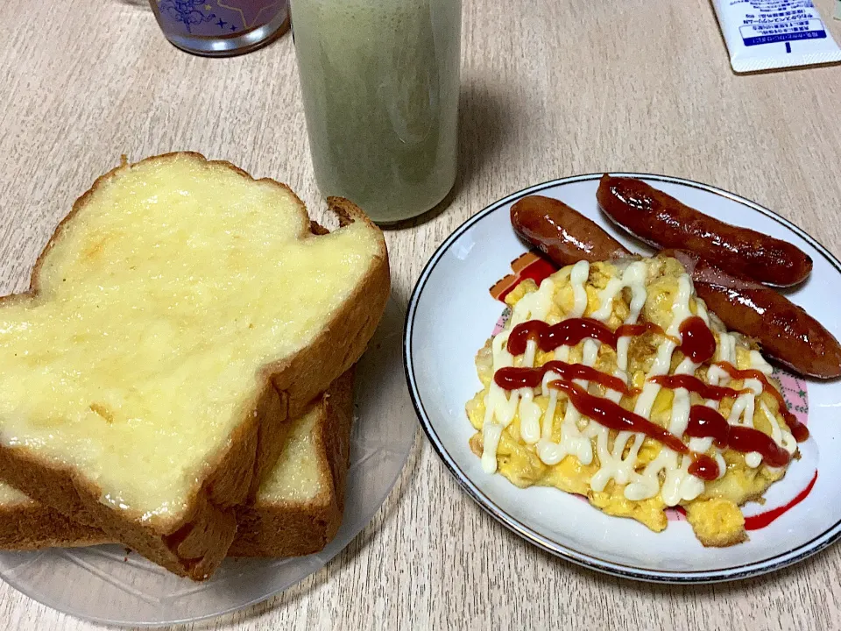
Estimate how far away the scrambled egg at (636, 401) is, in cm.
26.8
